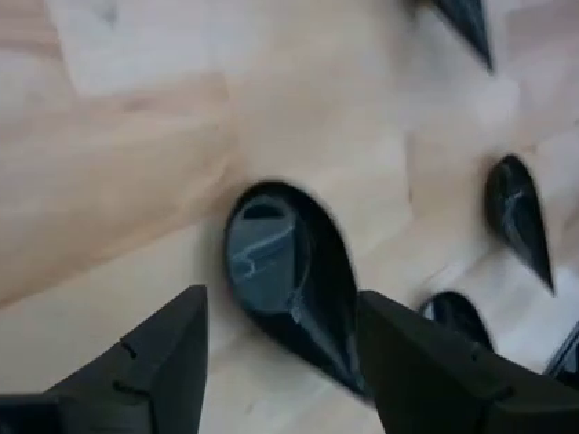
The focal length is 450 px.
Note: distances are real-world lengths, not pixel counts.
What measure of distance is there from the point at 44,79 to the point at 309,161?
3.75 inches

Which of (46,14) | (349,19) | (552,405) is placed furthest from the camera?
(349,19)

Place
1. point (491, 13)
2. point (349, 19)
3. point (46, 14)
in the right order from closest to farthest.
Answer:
point (46, 14), point (349, 19), point (491, 13)

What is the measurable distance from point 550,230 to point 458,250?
0.144 metres

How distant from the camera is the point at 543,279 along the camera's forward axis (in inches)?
11.44

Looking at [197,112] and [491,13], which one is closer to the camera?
[197,112]

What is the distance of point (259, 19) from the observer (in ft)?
0.492

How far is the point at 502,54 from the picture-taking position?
0.911ft

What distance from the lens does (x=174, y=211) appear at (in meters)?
0.133

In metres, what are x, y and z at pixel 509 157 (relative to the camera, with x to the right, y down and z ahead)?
(0.129, -0.035, 0.278)

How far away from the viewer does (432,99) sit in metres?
0.228

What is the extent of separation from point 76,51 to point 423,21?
16.6cm

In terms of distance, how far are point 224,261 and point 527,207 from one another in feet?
0.723

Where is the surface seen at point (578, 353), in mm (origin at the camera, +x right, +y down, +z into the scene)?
(377, 180, 614)

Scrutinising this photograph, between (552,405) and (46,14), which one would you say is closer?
(552,405)

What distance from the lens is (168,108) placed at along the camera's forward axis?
0.129 m

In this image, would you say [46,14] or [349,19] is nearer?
[46,14]

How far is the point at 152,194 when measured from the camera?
0.417ft

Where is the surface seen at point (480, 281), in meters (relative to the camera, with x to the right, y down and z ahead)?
(0.114, 0.039, 0.280)

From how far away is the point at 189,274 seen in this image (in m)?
0.138

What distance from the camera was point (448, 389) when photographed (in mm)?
69

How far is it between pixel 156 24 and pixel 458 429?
0.396 ft

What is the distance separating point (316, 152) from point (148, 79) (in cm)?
7.2
